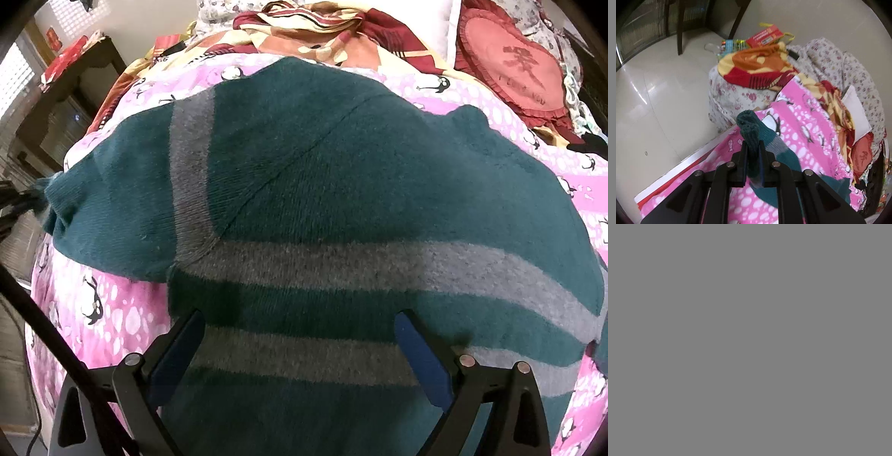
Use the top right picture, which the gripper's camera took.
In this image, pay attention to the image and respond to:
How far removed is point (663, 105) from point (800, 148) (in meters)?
0.925

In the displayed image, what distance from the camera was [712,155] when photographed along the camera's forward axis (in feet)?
0.529

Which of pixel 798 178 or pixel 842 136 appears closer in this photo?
pixel 798 178

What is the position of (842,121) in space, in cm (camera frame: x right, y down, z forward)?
(51.4, 3.2, 44.2)

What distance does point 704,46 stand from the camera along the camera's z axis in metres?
1.026

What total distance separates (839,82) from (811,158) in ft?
2.114

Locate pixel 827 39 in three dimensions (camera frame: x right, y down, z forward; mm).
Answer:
(547, -565, 477)

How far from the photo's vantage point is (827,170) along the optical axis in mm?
202

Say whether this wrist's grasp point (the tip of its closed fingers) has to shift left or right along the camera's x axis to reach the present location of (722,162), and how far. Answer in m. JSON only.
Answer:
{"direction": "left", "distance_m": 0.050}

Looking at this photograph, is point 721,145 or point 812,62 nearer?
point 721,145

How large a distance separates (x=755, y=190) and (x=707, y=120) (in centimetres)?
66.4

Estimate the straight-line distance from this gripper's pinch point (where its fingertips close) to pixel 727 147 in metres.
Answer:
0.070

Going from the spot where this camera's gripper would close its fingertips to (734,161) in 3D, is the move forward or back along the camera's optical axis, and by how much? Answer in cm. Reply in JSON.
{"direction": "back", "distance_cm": 5.0}

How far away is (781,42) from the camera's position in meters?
0.417

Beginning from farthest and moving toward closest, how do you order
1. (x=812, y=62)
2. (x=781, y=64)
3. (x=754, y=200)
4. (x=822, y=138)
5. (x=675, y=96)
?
(x=675, y=96)
(x=812, y=62)
(x=781, y=64)
(x=822, y=138)
(x=754, y=200)

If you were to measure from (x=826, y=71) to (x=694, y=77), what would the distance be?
1.067 meters

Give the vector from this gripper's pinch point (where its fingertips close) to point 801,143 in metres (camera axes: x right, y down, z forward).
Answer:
(0.098, 0.021, 0.062)

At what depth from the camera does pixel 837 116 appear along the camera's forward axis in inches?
17.97

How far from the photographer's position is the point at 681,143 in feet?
1.908

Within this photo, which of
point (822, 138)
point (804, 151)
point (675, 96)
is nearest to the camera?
point (804, 151)

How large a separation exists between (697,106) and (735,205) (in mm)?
754

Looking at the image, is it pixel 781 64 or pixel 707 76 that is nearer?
pixel 781 64

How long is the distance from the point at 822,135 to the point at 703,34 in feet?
6.044

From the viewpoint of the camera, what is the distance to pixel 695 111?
71.1cm

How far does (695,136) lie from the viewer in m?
0.643

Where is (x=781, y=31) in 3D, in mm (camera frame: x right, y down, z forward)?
(295, -870, 814)

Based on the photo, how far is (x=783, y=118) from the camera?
19.7 cm
